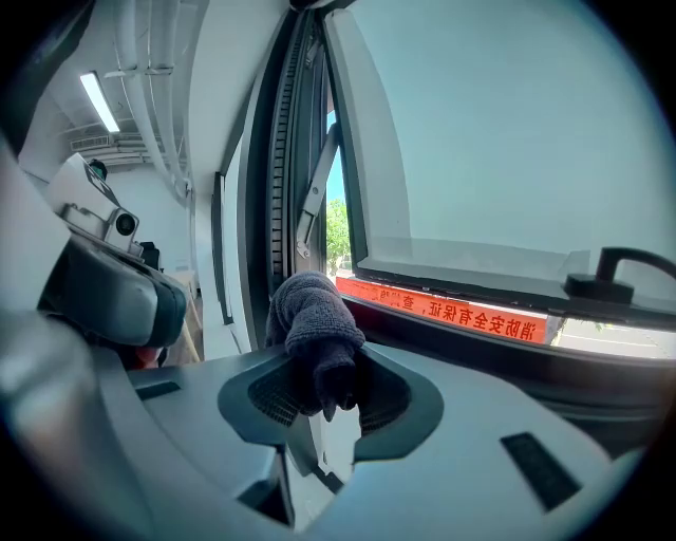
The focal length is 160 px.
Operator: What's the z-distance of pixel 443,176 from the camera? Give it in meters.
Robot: Approximately 0.197m
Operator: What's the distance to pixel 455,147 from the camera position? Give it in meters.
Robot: Approximately 0.168m
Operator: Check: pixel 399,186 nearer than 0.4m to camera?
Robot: Yep
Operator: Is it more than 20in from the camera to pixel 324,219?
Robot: Nope
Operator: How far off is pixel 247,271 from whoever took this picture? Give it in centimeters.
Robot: Approximately 21.7cm
